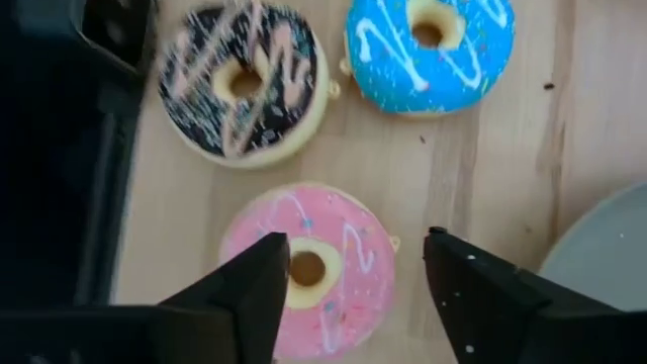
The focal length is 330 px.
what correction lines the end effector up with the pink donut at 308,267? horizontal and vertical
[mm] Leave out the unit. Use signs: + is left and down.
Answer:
18, 35
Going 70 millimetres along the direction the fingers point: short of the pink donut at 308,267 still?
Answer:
no
